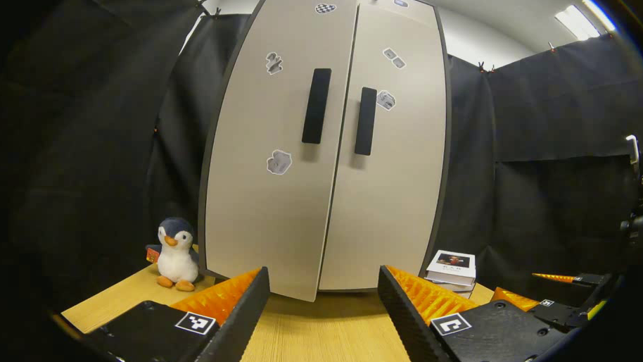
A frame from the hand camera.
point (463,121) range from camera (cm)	66.8
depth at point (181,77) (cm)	70.3
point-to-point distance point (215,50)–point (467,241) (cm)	136.0
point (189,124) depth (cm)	73.3
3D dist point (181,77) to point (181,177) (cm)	46.3
